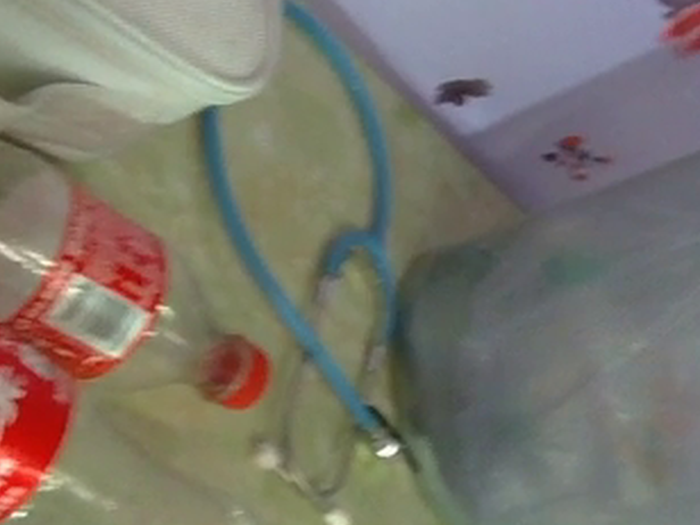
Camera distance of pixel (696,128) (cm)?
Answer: 73.7 centimetres
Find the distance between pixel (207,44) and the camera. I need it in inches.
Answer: 12.6 inches
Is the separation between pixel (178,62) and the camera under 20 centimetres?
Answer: no
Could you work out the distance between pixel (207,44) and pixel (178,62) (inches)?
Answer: 0.7 inches
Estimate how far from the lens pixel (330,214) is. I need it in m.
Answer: 0.537 metres
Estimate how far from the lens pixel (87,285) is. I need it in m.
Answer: 0.288 metres
